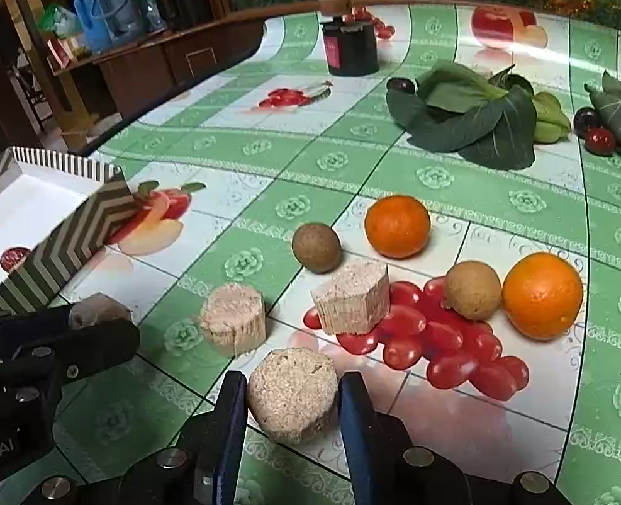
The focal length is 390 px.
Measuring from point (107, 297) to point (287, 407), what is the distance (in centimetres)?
9.2

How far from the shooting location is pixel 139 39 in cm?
125.9

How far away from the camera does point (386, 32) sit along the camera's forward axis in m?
0.43

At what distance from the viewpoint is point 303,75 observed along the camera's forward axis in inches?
16.32

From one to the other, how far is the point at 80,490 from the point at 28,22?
2.35m

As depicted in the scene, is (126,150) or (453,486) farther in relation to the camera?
(126,150)

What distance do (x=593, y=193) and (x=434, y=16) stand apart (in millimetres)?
312

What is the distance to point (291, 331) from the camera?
0.530 ft

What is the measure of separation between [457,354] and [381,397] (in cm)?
3.5

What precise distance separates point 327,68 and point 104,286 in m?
0.35

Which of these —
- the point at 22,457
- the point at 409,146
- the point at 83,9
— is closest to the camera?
the point at 22,457

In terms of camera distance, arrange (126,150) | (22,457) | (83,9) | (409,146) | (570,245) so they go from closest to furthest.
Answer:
1. (22,457)
2. (570,245)
3. (409,146)
4. (126,150)
5. (83,9)

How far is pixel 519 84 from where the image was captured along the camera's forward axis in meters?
0.25

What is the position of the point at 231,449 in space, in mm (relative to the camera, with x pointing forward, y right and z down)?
(83, -19, 47)

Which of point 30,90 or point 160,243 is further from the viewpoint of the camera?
point 30,90

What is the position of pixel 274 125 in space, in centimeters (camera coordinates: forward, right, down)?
(31.7, -3.0, -10.8)

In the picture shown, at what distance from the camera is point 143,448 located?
129 mm

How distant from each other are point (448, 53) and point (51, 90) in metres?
2.21

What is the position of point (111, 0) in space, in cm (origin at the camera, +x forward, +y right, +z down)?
(113.0, -73.9, -100.1)

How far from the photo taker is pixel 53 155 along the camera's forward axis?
0.28 metres

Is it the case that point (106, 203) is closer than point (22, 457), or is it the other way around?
point (22, 457)

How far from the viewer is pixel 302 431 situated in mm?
103

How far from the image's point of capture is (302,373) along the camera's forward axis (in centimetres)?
11.2
